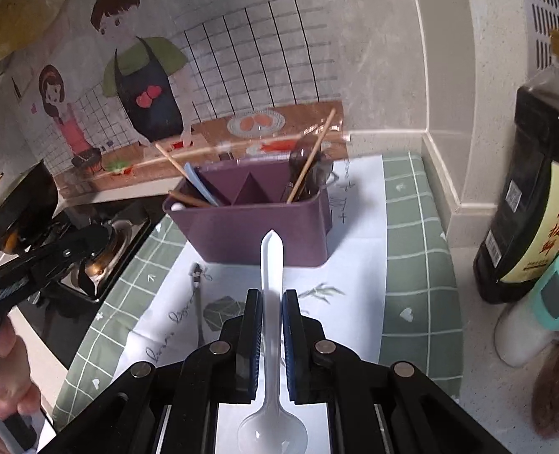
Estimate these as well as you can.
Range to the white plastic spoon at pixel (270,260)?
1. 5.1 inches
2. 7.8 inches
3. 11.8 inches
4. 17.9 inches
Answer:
1. 5.1 inches
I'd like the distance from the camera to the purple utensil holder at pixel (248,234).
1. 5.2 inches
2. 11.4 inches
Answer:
2. 11.4 inches
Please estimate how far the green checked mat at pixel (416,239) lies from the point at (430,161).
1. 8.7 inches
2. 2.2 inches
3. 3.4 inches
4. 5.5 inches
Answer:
4. 5.5 inches
